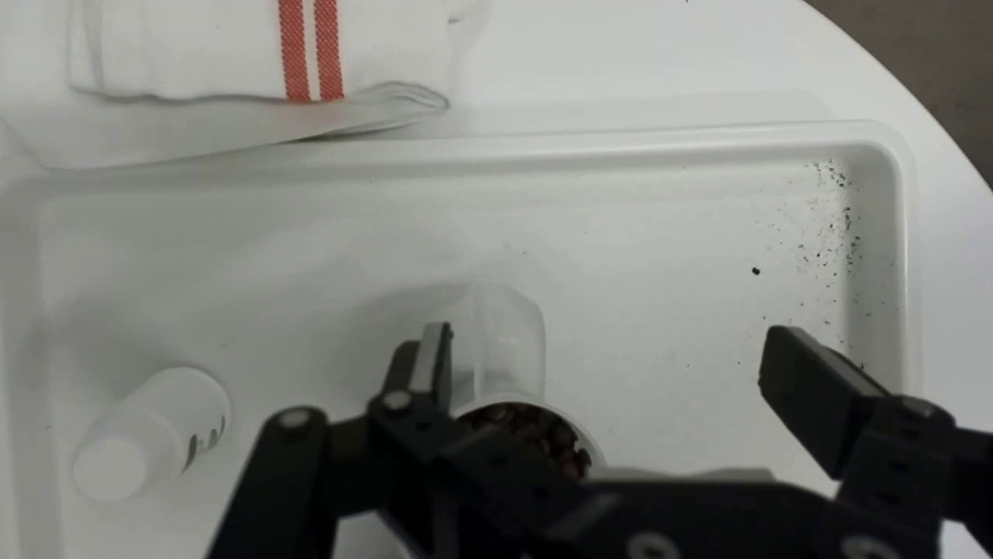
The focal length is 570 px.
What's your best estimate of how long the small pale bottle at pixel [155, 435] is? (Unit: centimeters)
8 centimeters
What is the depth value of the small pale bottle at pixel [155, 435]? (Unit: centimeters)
22 centimeters
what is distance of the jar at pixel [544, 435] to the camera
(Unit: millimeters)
227 millimeters
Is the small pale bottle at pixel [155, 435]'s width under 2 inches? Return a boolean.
True
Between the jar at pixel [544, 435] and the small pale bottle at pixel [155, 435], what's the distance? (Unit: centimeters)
15 centimeters
